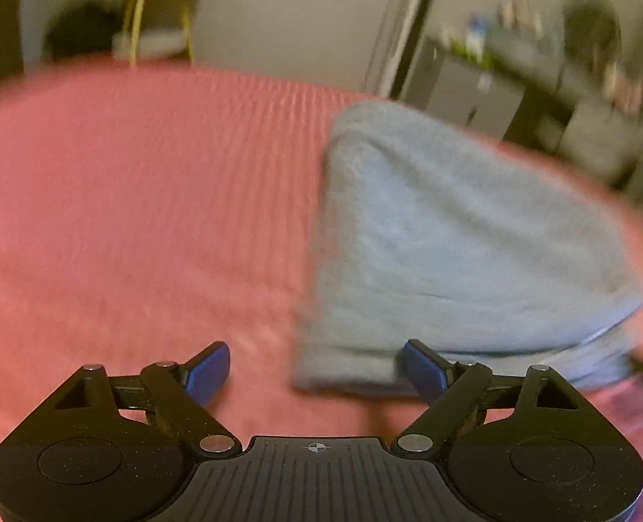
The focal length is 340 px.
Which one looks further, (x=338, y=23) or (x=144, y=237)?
(x=338, y=23)

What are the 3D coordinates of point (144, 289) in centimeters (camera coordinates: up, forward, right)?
(-1.7, 17.9, -10.4)

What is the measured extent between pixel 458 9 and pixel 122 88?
172.6 centimetres

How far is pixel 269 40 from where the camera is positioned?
160.1 centimetres

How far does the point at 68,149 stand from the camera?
10.22 inches

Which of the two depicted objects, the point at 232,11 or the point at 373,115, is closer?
the point at 373,115

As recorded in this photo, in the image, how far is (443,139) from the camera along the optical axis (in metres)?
0.263

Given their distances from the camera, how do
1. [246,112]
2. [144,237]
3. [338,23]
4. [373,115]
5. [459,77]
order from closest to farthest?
1. [144,237]
2. [373,115]
3. [246,112]
4. [459,77]
5. [338,23]

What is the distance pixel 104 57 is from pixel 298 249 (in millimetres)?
1853

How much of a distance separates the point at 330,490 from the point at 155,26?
7.245 feet

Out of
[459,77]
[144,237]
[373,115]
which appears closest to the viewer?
[144,237]

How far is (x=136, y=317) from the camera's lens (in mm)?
166

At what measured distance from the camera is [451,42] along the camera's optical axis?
1.350 metres

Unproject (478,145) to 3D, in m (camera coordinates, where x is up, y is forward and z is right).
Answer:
(0.106, 0.271, 0.143)

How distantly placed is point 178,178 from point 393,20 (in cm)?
182.1

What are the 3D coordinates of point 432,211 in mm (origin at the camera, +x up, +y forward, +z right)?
(35, 224, 77)

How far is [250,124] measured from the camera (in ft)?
1.101

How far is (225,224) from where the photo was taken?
225 millimetres

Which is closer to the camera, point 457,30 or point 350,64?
point 457,30

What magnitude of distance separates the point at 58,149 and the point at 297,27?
1.757 m

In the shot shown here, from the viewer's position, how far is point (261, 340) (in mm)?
175

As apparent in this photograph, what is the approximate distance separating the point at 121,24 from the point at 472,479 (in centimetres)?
216.1

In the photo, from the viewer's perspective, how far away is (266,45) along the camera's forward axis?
5.326ft
